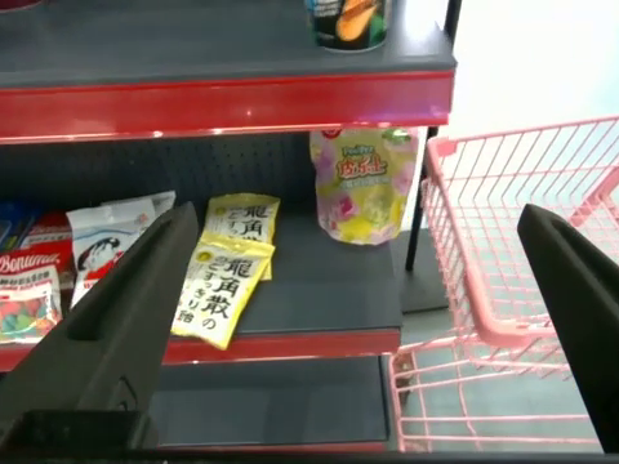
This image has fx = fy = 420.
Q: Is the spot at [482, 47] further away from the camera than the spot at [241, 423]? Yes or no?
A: Yes.
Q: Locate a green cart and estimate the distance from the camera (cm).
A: Not found.
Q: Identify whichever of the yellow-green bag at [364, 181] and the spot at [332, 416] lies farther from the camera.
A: The spot at [332, 416].
